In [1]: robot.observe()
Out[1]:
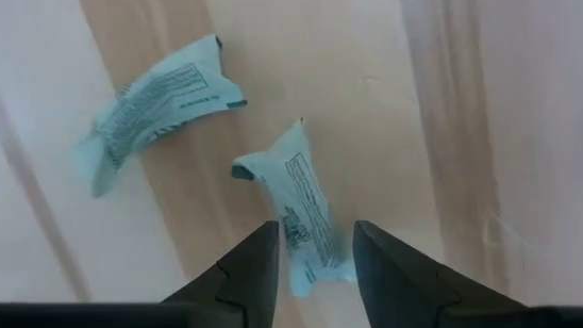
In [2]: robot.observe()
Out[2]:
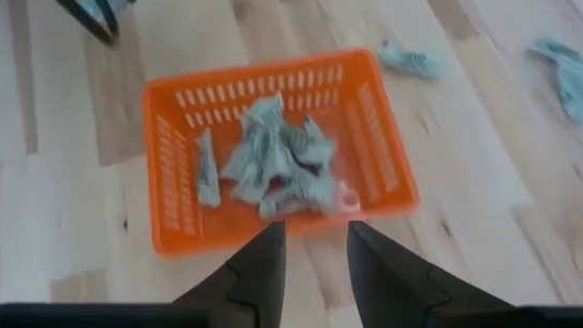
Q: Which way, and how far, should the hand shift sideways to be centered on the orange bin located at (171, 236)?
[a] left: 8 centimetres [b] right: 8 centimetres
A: [a] left: 8 centimetres
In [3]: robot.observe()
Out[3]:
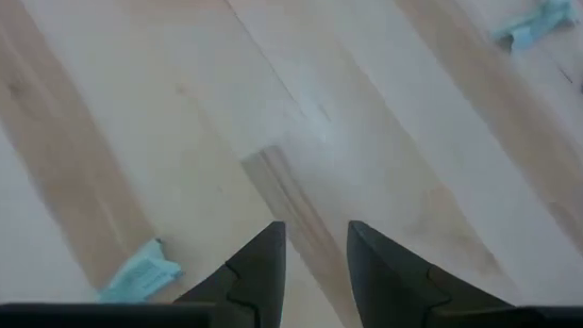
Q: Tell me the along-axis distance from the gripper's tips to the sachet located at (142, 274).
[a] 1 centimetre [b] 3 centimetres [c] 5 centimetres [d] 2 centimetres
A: [b] 3 centimetres
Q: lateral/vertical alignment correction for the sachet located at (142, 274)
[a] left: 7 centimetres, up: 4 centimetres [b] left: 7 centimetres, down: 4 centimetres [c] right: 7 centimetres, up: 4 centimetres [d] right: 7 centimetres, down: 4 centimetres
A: [b] left: 7 centimetres, down: 4 centimetres
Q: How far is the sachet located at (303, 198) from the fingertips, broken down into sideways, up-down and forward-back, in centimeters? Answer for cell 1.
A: Left: 0 centimetres, up: 1 centimetre, forward: 0 centimetres
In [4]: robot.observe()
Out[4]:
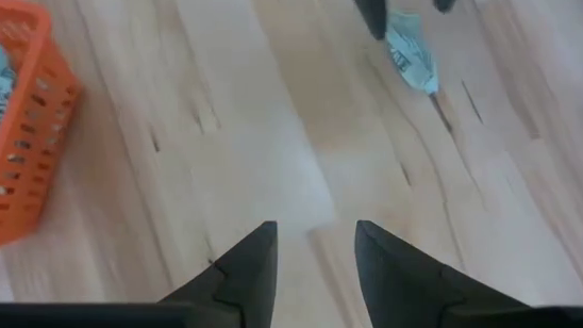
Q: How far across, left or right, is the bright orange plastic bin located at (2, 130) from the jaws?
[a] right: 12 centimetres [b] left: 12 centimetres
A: [b] left: 12 centimetres
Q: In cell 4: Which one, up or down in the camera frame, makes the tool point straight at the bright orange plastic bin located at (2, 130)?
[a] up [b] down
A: [a] up
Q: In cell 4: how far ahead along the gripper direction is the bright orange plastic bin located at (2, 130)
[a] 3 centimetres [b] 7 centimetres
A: [a] 3 centimetres
